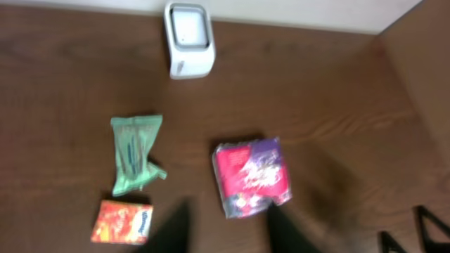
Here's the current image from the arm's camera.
Along the approach direction, how far is the orange-red snack packet at (122,224) past the fingertips?
A. 76 mm
B. 687 mm
C. 330 mm
D. 159 mm
Answer:
D
The green packet at (135,129): still ahead of the fingertips after they advance 300 mm in the direction they face?
A. No
B. Yes
Answer:
A
lateral offset of the orange-red snack packet at (122,224) from the gripper fingers?
A. 149 mm left
B. 149 mm right
Answer:
A
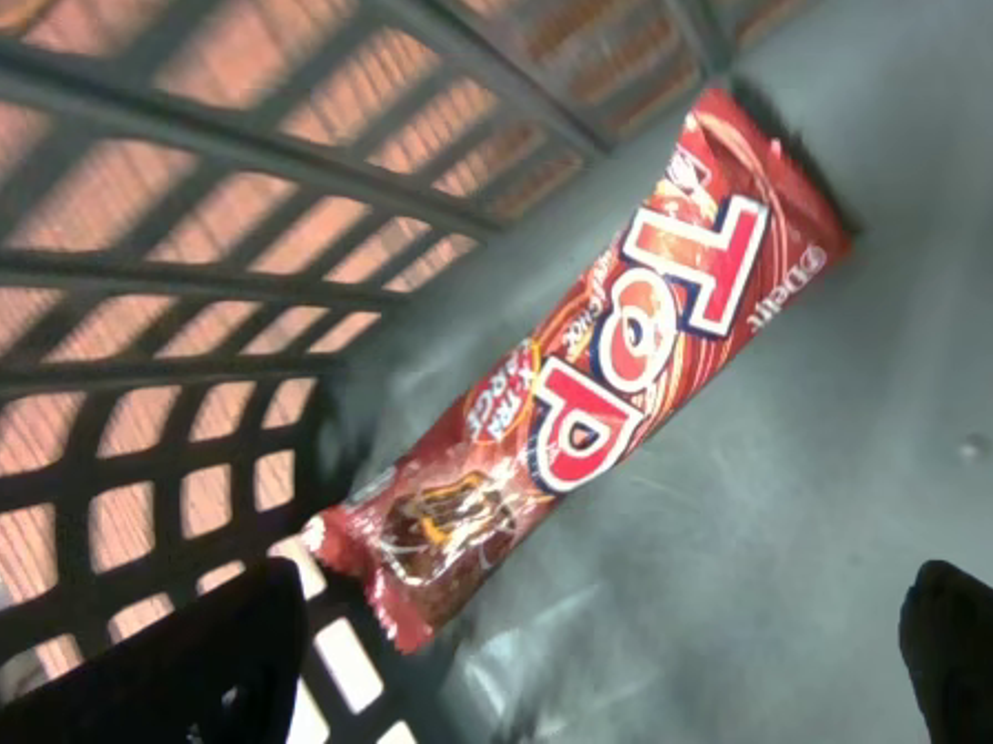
Along the approach direction, how far is the red snack packet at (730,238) past the fingertips?
A. 94 mm
B. 145 mm
Answer:
A
lateral offset of the red snack packet from the gripper fingers?
A. 31 mm right
B. 31 mm left
Answer:
A
